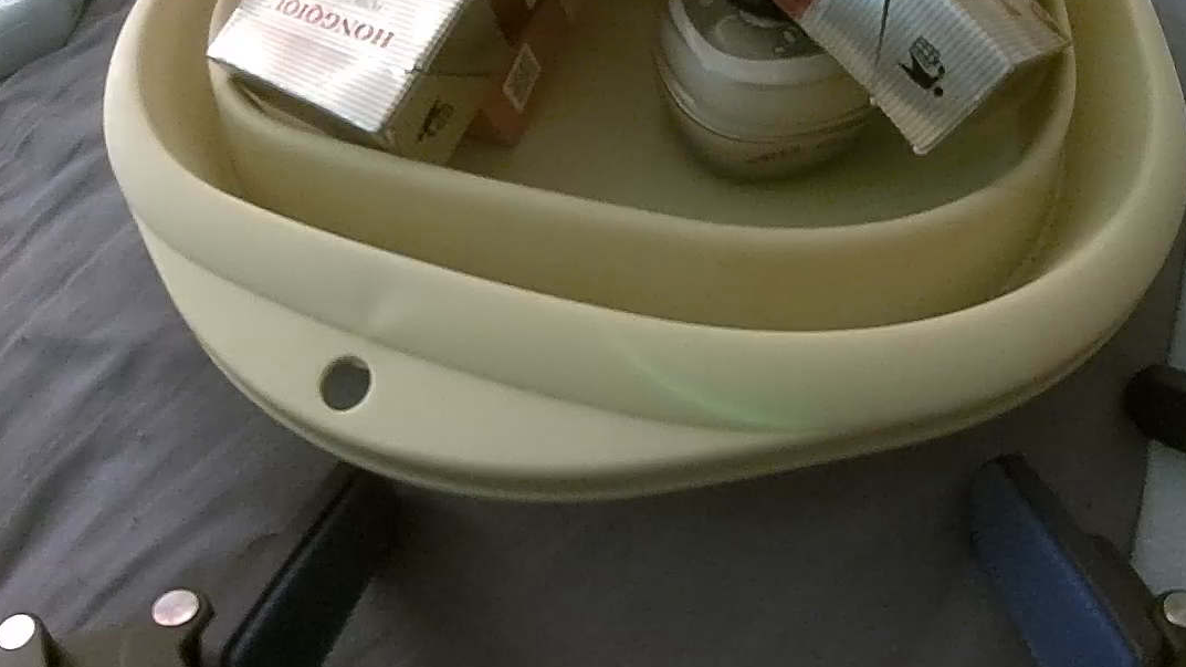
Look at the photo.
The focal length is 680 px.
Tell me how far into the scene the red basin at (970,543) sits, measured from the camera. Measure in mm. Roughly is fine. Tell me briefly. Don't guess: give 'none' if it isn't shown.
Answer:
none
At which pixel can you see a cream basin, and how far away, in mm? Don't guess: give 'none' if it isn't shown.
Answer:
(575,250), 89mm
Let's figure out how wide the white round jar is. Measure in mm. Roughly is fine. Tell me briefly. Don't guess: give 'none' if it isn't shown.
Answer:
To grasp the white round jar, the gripper must open about 39mm.
